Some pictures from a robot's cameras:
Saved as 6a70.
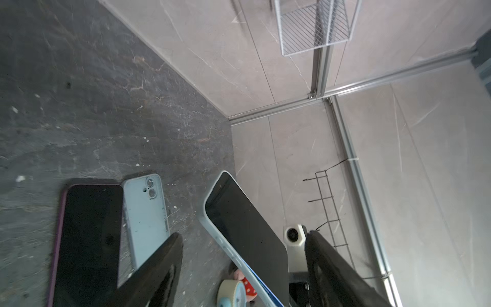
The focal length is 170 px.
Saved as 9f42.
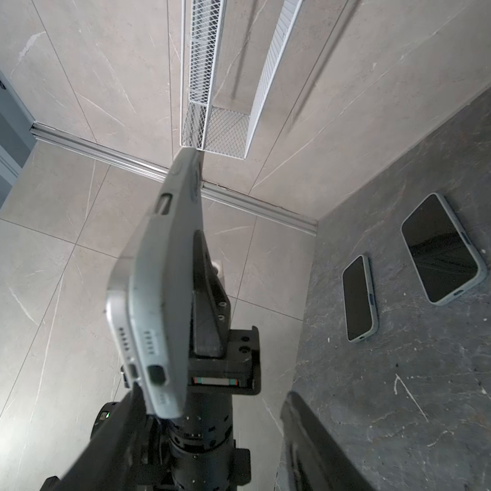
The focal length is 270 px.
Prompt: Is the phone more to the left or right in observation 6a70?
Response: Left.

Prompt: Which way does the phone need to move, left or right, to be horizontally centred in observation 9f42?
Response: Left.

